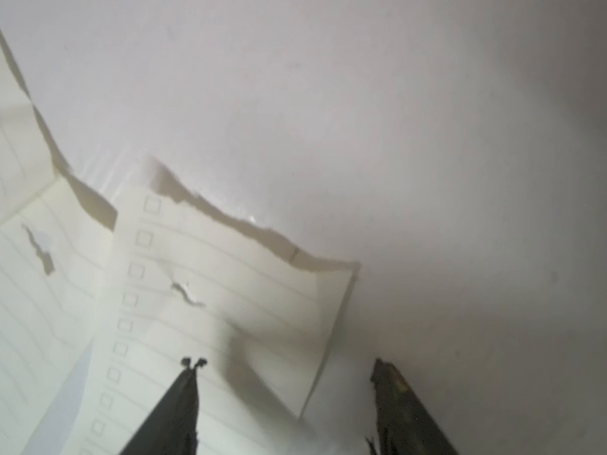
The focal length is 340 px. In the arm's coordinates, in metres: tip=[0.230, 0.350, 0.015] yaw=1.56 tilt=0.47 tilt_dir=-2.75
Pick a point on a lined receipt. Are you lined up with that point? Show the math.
Lined receipt: pixel (200, 293)
Where the gripper would land: (288, 374)
Offset right in the picture ≈ -0.027 m
Offset up in the picture ≈ 0.021 m
Picture right, in the arm's axes = (cos(yaw), sin(yaw)) = (cos(1.56), sin(1.56)) = (0.011, 1.000)
Picture up, in the arm's axes = (-sin(yaw), cos(yaw)) = (-1.000, 0.011)
Move = offset right * picture right + offset up * picture up = -0.027 * (0.011, 1.000) + 0.021 * (-1.000, 0.011) = (-0.021, -0.027) m
Goal = tip + move = (0.230, 0.350) + (-0.021, -0.027) = (0.209, 0.323) m
Length of the move = sqrt((-0.021)^2 + (-0.027)^2) = 0.034 m
Lined up (within 0.02 m)? 0.034 >= 0.02, so no
